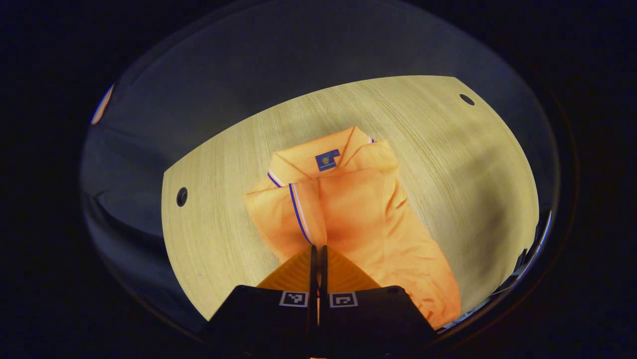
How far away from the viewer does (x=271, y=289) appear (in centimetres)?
6.9

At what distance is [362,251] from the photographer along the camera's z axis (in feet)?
0.59

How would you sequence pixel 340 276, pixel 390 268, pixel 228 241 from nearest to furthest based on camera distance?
1. pixel 340 276
2. pixel 390 268
3. pixel 228 241

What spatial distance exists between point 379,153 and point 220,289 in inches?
16.41

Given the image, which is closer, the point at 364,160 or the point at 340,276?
the point at 340,276

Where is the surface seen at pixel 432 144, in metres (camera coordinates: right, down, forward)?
(0.212, -0.081, 0.230)

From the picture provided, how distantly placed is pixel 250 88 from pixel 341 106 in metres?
0.20

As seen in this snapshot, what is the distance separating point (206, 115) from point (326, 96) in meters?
0.28

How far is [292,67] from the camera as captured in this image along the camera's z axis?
0.24 meters

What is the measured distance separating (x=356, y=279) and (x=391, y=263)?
123 millimetres

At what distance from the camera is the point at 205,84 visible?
0.615 ft

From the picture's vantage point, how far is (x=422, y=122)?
24.7 cm

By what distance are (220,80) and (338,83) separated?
0.27m

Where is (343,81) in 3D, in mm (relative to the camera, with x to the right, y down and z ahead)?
(62, -280, 311)

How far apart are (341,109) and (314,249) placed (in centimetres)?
28.6

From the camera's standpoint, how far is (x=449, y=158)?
21.6 cm

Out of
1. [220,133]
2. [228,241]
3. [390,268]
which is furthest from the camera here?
[220,133]

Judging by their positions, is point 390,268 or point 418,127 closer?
point 390,268

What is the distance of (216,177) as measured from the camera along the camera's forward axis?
0.29m

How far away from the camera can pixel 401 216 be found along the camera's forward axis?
19.6 centimetres

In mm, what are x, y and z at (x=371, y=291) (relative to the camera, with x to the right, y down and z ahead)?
(31, 70, 67)

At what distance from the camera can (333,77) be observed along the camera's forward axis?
0.29m

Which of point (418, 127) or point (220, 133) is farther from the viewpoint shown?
point (220, 133)
